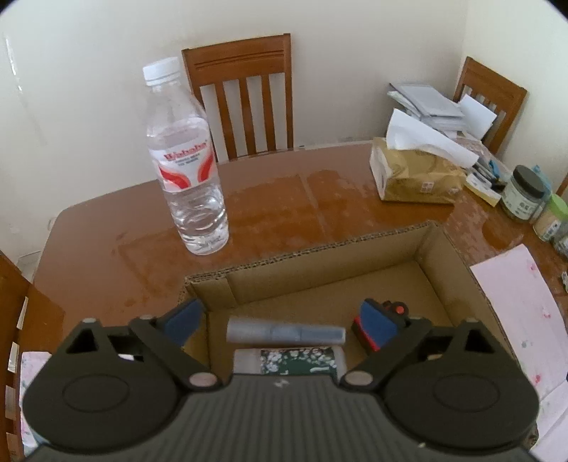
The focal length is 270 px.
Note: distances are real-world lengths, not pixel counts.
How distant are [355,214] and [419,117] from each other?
30.17 inches

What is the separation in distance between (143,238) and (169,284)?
95 millimetres

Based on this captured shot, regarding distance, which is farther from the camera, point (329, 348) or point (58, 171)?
point (58, 171)

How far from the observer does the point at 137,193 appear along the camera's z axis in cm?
40.1

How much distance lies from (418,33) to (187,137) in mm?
1261

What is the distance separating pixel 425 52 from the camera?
88.1 cm

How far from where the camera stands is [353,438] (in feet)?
0.130

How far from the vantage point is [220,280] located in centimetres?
21.2

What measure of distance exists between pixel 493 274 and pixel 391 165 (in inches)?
8.22

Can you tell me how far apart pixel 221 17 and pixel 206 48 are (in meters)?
0.143

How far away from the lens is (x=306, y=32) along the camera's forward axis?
2.549 ft

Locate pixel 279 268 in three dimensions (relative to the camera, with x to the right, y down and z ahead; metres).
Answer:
(-0.001, 0.025, 0.223)

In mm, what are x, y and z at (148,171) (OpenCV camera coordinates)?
(-595, -302, 1061)

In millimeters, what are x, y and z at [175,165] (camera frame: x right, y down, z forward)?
(-93, -65, 214)

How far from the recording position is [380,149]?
1.149ft

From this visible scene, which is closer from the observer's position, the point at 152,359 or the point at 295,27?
the point at 152,359

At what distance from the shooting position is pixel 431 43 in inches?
33.22

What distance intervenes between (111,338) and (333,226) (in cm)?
29.4

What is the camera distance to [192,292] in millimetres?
207

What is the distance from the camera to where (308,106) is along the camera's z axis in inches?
40.49

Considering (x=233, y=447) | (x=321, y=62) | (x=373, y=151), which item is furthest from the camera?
(x=321, y=62)

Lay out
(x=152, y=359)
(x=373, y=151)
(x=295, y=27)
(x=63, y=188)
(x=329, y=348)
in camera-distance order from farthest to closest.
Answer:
(x=63, y=188) > (x=295, y=27) > (x=373, y=151) > (x=329, y=348) > (x=152, y=359)

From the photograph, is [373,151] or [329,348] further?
[373,151]
